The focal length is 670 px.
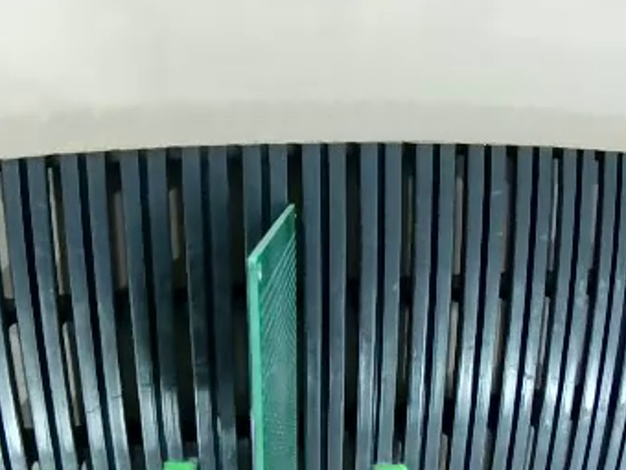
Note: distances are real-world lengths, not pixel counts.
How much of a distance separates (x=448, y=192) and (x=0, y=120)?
132mm

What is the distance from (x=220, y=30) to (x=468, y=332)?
11.5 cm

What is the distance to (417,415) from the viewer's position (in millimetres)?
193

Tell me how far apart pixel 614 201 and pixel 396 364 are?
0.087 meters

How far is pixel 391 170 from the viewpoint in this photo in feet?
0.594

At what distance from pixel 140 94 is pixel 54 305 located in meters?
0.065

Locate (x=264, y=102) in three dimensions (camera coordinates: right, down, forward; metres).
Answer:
(-0.014, -0.039, 0.192)

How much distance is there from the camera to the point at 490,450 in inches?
8.04

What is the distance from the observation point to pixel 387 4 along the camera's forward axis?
195 mm

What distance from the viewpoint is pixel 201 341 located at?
0.177 meters

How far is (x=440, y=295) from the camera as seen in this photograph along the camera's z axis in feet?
0.622

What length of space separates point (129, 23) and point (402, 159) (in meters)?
0.088

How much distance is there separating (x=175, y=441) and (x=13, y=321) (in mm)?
58

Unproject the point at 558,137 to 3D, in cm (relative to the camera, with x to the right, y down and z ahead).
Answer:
(8.3, -3.5, 21.2)

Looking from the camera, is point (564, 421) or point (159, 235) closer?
point (159, 235)

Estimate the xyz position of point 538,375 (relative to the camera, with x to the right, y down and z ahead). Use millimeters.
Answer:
(74, 44, 203)

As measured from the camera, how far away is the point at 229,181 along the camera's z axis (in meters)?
0.174

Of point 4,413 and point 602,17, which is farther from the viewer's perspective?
point 602,17

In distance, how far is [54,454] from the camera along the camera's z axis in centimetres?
17.4

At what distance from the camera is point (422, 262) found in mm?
187

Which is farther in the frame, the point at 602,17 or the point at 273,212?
the point at 602,17
